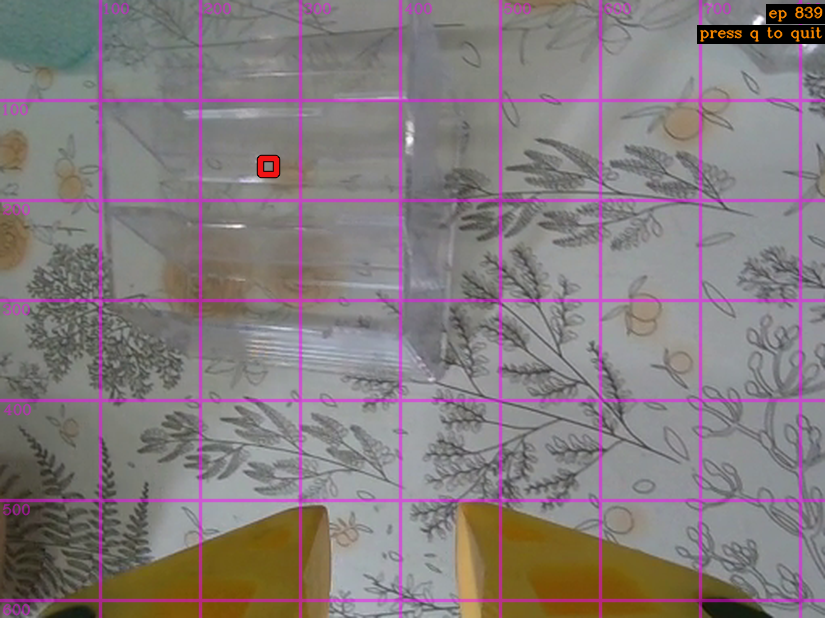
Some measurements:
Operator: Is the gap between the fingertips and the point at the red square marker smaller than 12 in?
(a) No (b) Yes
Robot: (b)
